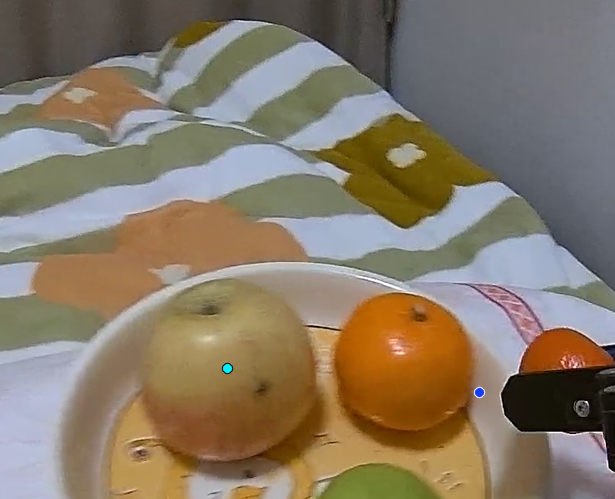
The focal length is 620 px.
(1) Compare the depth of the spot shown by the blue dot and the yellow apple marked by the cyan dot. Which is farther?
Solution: spot shown by the blue dot
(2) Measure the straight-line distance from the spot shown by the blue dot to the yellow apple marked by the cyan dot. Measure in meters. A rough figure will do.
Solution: 0.12
